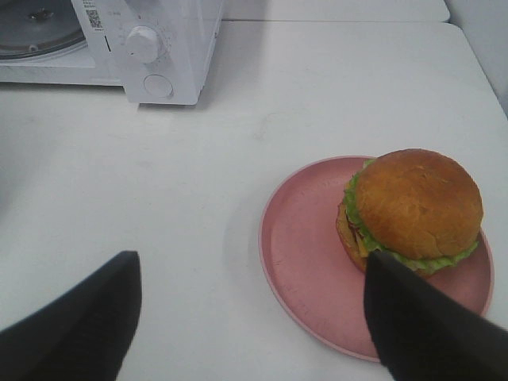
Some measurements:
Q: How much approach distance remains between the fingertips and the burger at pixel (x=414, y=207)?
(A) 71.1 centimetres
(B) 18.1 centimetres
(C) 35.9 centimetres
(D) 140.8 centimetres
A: (B)
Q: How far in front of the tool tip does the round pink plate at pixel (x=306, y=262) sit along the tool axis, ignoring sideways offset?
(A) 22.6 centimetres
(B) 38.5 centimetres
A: (A)
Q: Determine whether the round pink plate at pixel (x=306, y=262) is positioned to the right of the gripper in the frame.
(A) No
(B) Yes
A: (B)
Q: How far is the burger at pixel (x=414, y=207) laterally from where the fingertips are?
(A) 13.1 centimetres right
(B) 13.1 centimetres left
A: (A)
